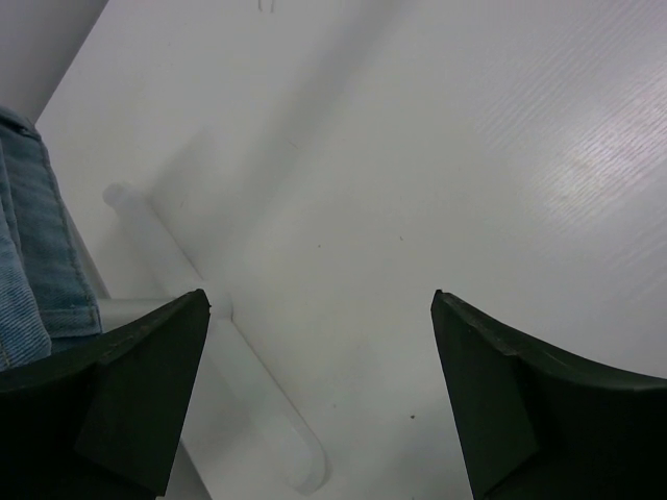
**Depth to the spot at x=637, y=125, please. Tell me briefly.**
24.8 centimetres from the camera.

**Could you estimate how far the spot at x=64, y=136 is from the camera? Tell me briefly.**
I'd say 52.1 centimetres.

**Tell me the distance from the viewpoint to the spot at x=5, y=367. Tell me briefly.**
It's roughly 13.1 centimetres from the lens.

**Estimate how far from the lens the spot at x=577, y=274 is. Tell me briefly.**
That's 25.9 centimetres.

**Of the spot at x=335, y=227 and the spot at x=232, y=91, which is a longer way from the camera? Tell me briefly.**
The spot at x=232, y=91, by depth.

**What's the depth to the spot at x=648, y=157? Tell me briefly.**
The camera is 24.5 centimetres from the spot at x=648, y=157.

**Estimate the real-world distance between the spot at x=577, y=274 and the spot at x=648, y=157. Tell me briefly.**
roughly 8.1 centimetres

